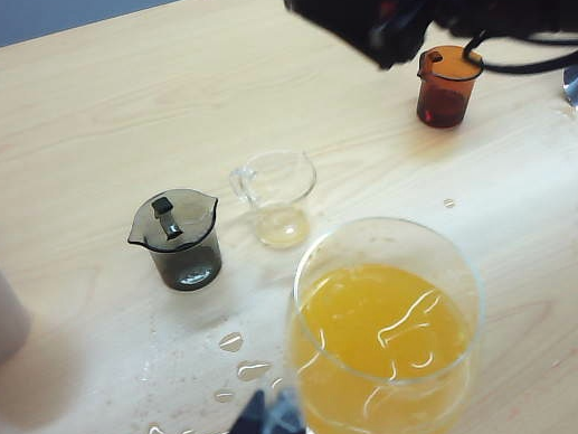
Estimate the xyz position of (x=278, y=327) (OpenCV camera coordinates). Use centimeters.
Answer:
(-0.7, 8.3, 38.4)

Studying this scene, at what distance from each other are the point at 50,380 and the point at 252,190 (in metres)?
0.22

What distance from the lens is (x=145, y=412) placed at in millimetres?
350

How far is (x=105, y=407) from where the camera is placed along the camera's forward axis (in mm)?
354

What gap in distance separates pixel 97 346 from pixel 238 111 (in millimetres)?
277

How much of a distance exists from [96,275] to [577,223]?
16.05 inches

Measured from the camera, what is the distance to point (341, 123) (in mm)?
526

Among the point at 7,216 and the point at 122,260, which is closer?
the point at 122,260

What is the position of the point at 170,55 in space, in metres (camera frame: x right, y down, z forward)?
(-0.141, -0.193, 0.614)

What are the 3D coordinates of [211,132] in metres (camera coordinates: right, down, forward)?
(-0.079, -0.087, 0.525)

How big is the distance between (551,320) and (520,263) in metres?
0.05

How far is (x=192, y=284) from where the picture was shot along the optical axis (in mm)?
402

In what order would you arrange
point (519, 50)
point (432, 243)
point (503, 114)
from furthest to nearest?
point (519, 50), point (503, 114), point (432, 243)

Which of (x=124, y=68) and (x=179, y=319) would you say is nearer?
(x=179, y=319)

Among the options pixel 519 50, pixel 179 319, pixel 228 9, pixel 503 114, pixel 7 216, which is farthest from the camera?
pixel 228 9

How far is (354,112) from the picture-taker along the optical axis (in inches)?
21.10

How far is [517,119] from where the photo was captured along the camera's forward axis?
0.52m

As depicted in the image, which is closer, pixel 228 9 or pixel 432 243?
pixel 432 243

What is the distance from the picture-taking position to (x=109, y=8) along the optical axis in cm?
67.1

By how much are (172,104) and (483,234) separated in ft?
1.14

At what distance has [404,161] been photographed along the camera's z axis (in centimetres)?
48.7

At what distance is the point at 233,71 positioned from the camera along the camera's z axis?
1.939 ft

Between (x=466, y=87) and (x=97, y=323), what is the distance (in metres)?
0.38
